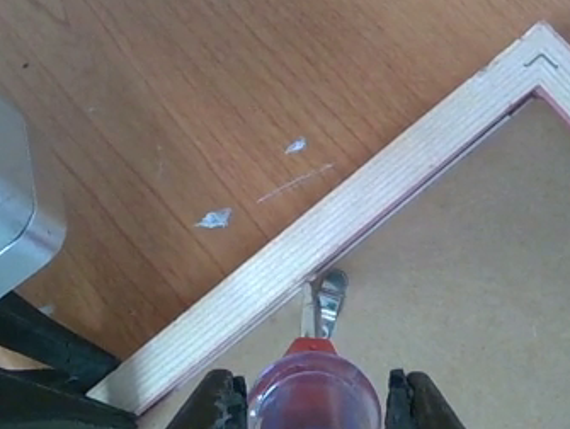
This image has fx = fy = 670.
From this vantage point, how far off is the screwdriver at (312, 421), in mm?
94 mm

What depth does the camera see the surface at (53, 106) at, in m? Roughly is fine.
0.25 m

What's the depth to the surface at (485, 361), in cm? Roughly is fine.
21 cm

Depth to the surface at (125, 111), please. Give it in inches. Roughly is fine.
10 in

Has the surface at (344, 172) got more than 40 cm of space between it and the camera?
no

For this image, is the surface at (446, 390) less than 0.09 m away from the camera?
no

